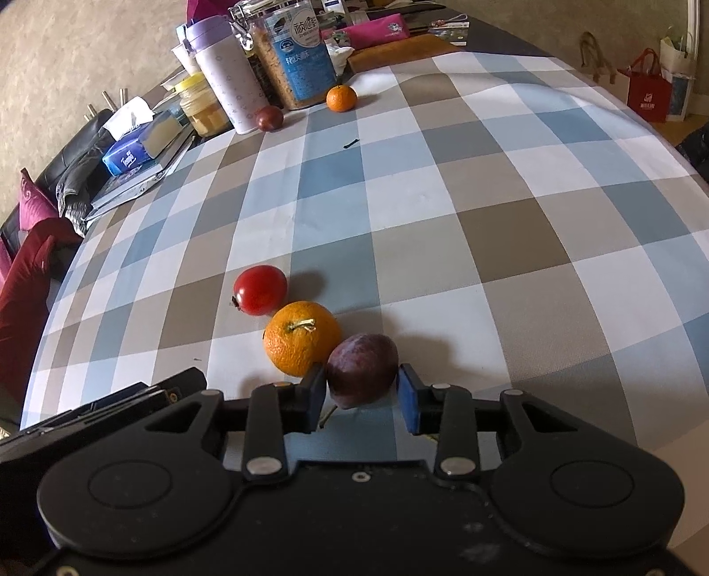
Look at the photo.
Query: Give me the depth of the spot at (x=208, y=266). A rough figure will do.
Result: 11 in
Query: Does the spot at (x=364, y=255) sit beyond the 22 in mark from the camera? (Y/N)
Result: N
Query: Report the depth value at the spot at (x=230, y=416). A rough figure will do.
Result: 3 in
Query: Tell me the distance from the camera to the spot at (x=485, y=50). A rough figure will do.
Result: 16 in
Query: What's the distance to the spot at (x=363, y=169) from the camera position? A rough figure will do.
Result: 11 in
